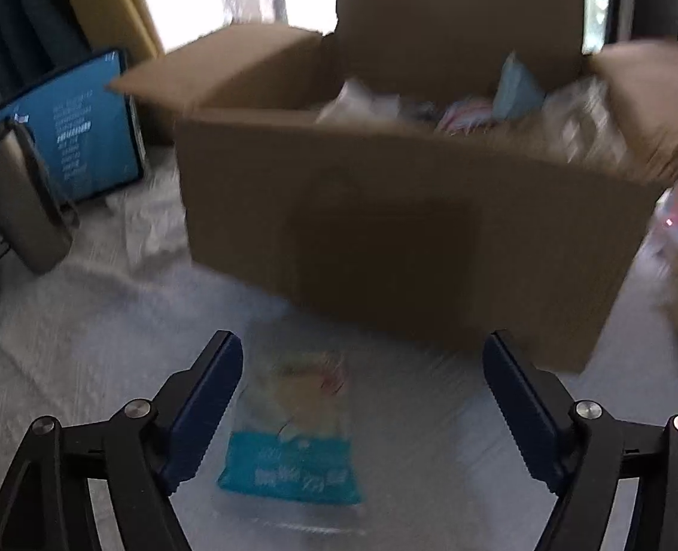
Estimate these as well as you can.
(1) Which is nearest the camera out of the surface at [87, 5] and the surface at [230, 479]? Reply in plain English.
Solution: That's the surface at [230, 479].
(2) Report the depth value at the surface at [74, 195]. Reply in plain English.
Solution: Around 14.1 inches.
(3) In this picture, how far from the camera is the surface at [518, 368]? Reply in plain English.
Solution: The camera is 3.6 inches from the surface at [518, 368].
